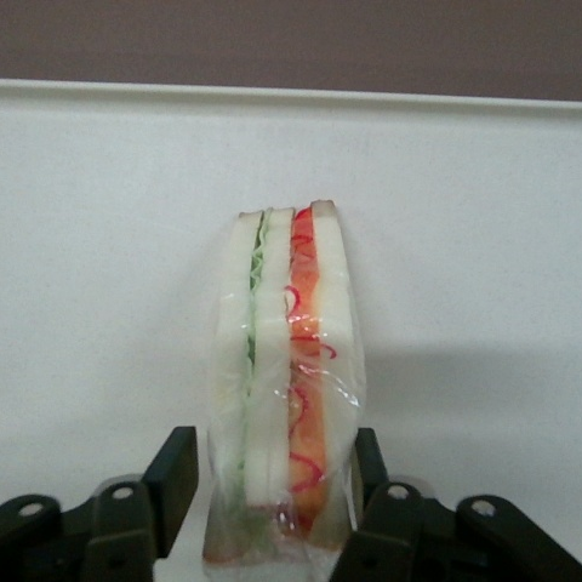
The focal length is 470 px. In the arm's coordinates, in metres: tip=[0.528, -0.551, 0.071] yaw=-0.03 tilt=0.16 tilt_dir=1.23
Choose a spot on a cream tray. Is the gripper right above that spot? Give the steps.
Cream tray: at (66, 243)
Spot straight below the gripper: (276, 447)
Error right in the picture ≈ -0.099 m
Error up in the picture ≈ 0.078 m
Picture right, in the arm's axes = (cos(yaw), sin(yaw)) = (cos(-0.03), sin(-0.03)) = (1.000, -0.030)
Picture up, in the arm's axes = (-sin(yaw), cos(yaw)) = (0.030, 1.000)
Move = error right * picture right + error up * picture up = -0.099 * (1.000, -0.030) + 0.078 * (0.030, 1.000) = (-0.097, 0.081) m
New position = tip + move = (0.528, -0.551) + (-0.097, 0.081) = (0.431, -0.470) m
Length of the move = sqrt((-0.097)^2 + 0.081^2) = 0.126 m
Lined up (within 0.02 m)? 0.126 >= 0.02, so no
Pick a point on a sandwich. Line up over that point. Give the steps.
Sandwich: at (283, 364)
Spot straight below the gripper: (276, 447)
Error right in the picture ≈ 0.003 m
Error up in the picture ≈ 0.031 m
Picture right, in the arm's axes = (cos(yaw), sin(yaw)) = (cos(-0.03), sin(-0.03)) = (1.000, -0.030)
Picture up, in the arm's axes = (-sin(yaw), cos(yaw)) = (0.030, 1.000)
Move = error right * picture right + error up * picture up = 0.003 * (1.000, -0.030) + 0.031 * (0.030, 1.000) = (0.004, 0.031) m
New position = tip + move = (0.528, -0.551) + (0.004, 0.031) = (0.532, -0.520) m
Length of the move = sqrt(0.004^2 + 0.031^2) = 0.031 m
Already lined up (within 0.02 m)? 0.031 >= 0.02, so no
